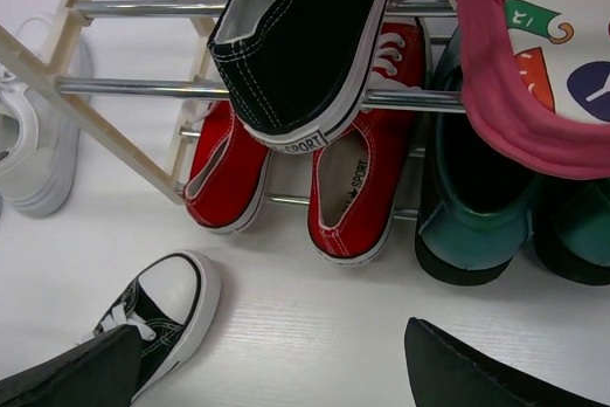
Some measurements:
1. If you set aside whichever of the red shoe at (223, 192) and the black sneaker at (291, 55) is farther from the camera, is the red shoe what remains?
no
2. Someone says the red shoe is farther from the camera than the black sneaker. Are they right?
yes
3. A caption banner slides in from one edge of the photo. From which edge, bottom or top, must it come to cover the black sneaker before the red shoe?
top
